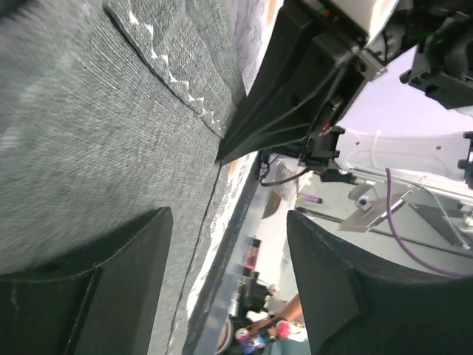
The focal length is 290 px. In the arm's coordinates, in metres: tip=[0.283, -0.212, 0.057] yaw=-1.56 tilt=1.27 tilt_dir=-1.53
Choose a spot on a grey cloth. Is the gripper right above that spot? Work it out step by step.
Grey cloth: pixel (107, 140)
Spot straight below the gripper: (162, 197)
Gap right in the image ≈ -0.021 m
Gap up in the image ≈ 0.059 m
Image right, in the arm's axes = (cos(yaw), sin(yaw)) = (cos(-1.56), sin(-1.56)) = (0.011, -1.000)
Image up, in the arm's axes = (-sin(yaw), cos(yaw)) = (1.000, 0.011)
Move = gap right × image right + gap up × image up = -0.021 × (0.011, -1.000) + 0.059 × (1.000, 0.011) = (0.059, 0.022) m
Goal = tip + move = (0.283, -0.212) + (0.059, 0.022) = (0.342, -0.190) m
Length of the move = √(0.059² + 0.022²) = 0.063 m
Lined up (within 0.02 m)? 0.063 ≥ 0.02, so no
